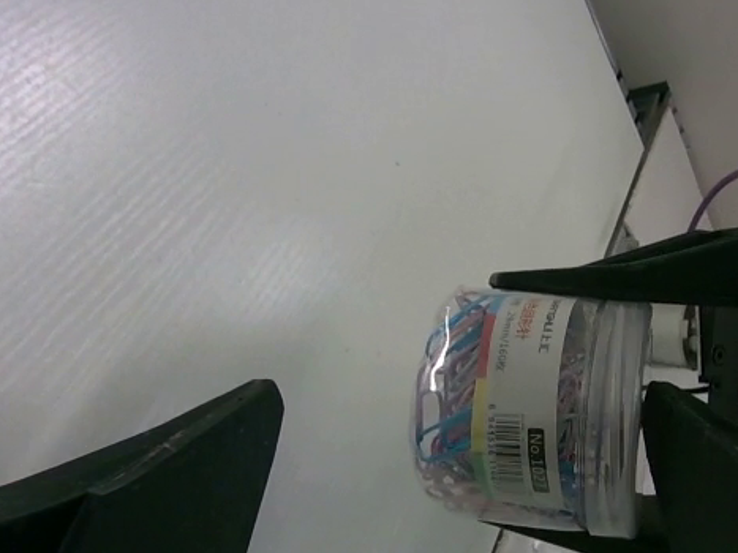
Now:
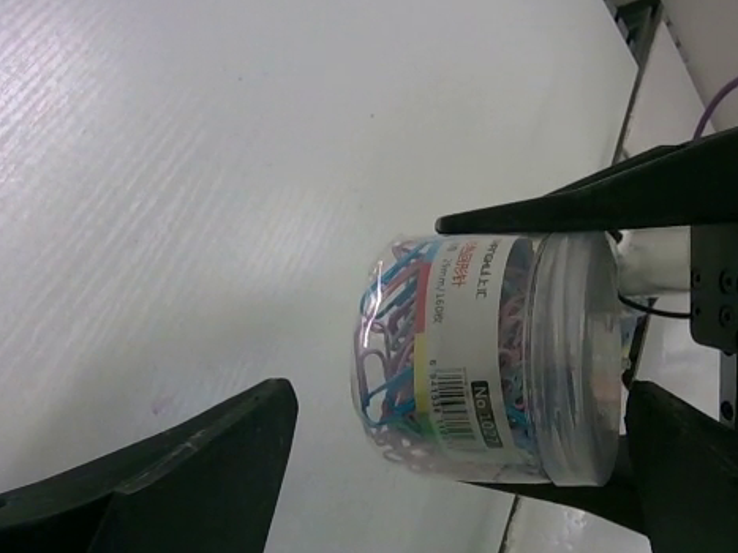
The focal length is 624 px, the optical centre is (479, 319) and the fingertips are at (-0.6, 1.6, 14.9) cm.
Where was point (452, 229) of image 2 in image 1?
[509, 285]
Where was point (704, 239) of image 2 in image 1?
[728, 320]
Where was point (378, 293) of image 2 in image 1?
[446, 337]
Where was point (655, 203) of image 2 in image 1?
[701, 284]
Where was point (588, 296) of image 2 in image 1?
[641, 361]
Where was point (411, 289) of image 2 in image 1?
[472, 337]
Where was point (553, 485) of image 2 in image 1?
[587, 534]
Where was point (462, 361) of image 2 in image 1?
[521, 408]
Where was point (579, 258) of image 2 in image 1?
[635, 326]
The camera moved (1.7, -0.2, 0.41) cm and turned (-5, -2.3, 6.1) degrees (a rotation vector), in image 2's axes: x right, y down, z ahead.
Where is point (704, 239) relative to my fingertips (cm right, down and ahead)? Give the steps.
Same point in image 1: (728, 320)
Lens distortion: small
Corrected for the turn = (728, 320) rotated by (5, 2.3, -6.1) degrees = (755, 237)
Parallax in x = 755 − 704 = 51 px
Pixels from centre = 755 − 479 = 276 px
Depth = (focal length × move right − pixels from centre × move ahead) / parallax = (624 × 1.7 − 276 × 0.41) / 51 = (1060.8 − 113.16) / 51 = 947.64 / 51 = 18.6 cm
Right of the camera = (x − centre x) × depth / focal length = (704 − 479) × 18.6 / 624 = 6.7 cm
Down from the camera = (y − centre y) × depth / focal length = (239 − 319) × 18.6 / 624 = -2.4 cm
From the fingertips = (right, down, depth) − fingertips = (6.7, -2.4, 18.6) − (-0.6, 1.6, 14.9) = (7.3, -4.0, 3.7) cm
If I closed now, would that point be between the fingertips? no
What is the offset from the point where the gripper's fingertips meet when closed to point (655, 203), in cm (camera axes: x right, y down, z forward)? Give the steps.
Same point in image 1: (701, 284)
Lens distortion: small
Corrected for the turn = (701, 284) rotated by (5, 2.3, -6.1) degrees = (724, 203)
Parallax in x = 724 − 655 = 69 px
Pixels from centre = 724 − 479 = 245 px
Depth = (focal length × move right − pixels from centre × move ahead) / parallax = (624 × 1.7 − 245 × 0.41) / 69 = (1060.8 − 100.45) / 69 = 960.35 / 69 = 13.9 cm
Right of the camera = (x − centre x) × depth / focal length = (655 − 479) × 13.9 / 624 = 3.9 cm
Down from the camera = (y − centre y) × depth / focal length = (203 − 319) × 13.9 / 624 = -2.6 cm
From the fingertips = (right, down, depth) − fingertips = (3.9, -2.6, 13.9) − (-0.6, 1.6, 14.9) = (4.5, -4.2, -1.0) cm
If I closed now, would that point be between the fingertips? no
